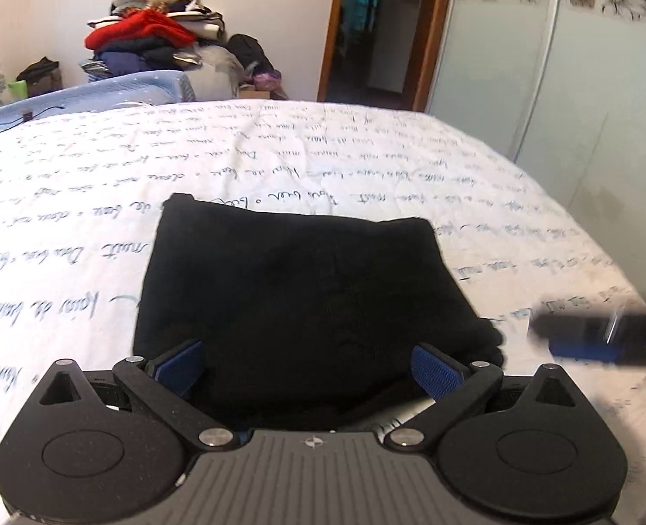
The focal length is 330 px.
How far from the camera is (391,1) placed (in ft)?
9.939

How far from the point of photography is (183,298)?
0.715 feet

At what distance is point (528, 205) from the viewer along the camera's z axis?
0.444 m

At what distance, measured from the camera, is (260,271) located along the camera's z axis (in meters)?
0.252

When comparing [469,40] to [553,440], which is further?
[469,40]

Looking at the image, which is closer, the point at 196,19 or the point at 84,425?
the point at 84,425

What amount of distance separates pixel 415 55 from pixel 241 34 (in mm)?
1408

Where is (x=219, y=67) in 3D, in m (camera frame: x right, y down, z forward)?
(-0.651, -1.249, 1.734)

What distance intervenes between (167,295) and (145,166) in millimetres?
248

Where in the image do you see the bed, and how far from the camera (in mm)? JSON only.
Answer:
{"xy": [360, 156], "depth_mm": 476}

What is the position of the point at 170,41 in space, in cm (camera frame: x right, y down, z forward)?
(-89.5, -133.0, 145.5)

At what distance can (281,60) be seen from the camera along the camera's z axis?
2.187 m

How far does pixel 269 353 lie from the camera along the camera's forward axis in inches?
7.69

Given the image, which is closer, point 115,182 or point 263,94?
point 115,182

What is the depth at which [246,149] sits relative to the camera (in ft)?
1.442

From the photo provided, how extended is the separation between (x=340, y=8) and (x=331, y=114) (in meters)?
2.152

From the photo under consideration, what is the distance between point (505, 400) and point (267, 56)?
2661mm

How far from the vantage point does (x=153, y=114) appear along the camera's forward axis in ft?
1.802
